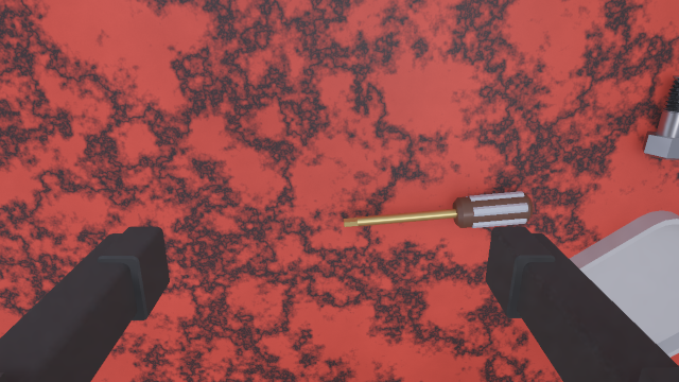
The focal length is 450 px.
What's the depth of the bolt at <665, 129> in this frame?
Answer:
About 306 mm from the camera.
At what distance from the camera does pixel <5, 211> appear?
Answer:
About 330 mm.
Please tell me the depth of the tray at <641, 274> as seen from the camera.
Answer:
359 mm, roughly.
Please estimate how far the tray at <641, 274> lies from the bolt at <665, 129>.
Answer:
About 121 mm.
What's the distance from my viewpoint to pixel <330, 231>?
Answer:
343 mm.
